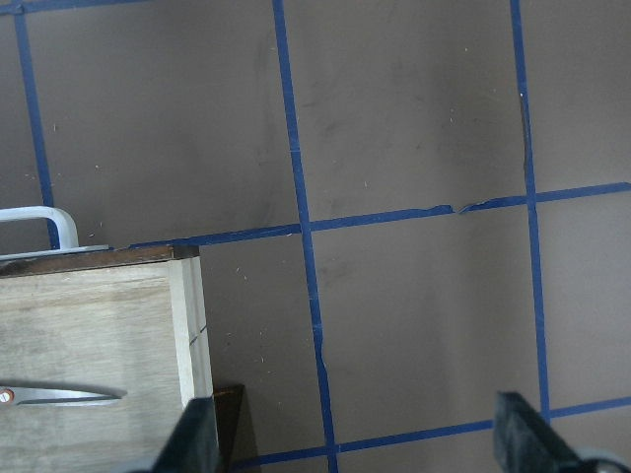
find the forward offset of the white bar handle from the fingertips along the tool axis
Use cm.
Answer: About 14.9 centimetres.
Is the scissors left or right of the gripper, and by how much, in cm?
Answer: Left 23.6 centimetres.
Is the scissors still farther away than 20 centimetres along the line the tool tip is pointing? Write 1 for yes and 0 for no.
Answer: 0
Based on this wrist cam shot, is the white bar handle left of where the TCP is now? Write 1 for yes and 0 for no.
Answer: 1
